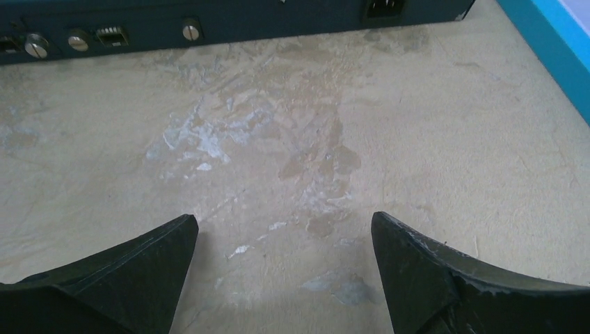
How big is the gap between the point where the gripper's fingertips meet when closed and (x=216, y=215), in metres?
0.040

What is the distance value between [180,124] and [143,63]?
0.059 m

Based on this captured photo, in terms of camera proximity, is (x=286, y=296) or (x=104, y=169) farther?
(x=104, y=169)

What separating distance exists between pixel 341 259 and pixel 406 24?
7.08 inches

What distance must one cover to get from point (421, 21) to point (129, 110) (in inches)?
8.51

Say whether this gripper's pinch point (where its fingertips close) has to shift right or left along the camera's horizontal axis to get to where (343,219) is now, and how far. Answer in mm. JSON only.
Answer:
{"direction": "right", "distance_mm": 32}

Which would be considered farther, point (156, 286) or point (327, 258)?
point (327, 258)

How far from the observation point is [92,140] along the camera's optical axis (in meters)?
0.178

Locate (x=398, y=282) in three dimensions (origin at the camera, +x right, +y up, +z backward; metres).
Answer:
(0.037, -0.042, -0.112)

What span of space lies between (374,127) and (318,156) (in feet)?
0.137

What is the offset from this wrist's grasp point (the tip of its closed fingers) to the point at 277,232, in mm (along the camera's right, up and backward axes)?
(-4, -8, -11)

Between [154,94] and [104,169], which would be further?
[154,94]

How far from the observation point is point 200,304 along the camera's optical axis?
0.144 meters

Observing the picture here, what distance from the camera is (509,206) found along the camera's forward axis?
169 mm

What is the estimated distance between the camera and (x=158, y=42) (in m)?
0.200

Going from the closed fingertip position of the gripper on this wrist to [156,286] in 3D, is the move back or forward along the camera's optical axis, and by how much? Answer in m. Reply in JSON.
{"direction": "back", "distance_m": 0.043}

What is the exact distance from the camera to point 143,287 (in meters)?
0.096

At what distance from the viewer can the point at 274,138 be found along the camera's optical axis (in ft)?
0.600

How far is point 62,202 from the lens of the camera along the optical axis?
0.162 meters

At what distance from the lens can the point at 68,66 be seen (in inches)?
7.86

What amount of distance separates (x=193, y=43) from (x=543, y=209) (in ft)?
0.797

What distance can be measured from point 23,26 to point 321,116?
0.599 feet

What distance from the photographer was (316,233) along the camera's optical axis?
160 millimetres

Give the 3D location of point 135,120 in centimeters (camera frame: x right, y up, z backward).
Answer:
(-10.2, 3.1, -18.5)

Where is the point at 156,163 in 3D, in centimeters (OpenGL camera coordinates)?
(-8.3, 0.4, -17.4)

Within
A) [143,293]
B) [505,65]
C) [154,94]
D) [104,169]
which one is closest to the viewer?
[143,293]

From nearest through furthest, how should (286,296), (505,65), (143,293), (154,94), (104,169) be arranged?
(143,293)
(286,296)
(104,169)
(154,94)
(505,65)
